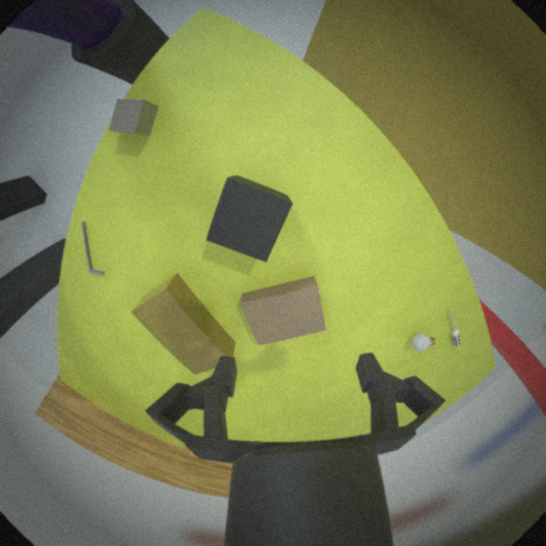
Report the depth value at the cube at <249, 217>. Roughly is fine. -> 154 millimeters
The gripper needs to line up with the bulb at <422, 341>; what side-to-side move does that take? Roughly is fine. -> right 196 millimeters
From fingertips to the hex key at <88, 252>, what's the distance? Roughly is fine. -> 266 millimeters
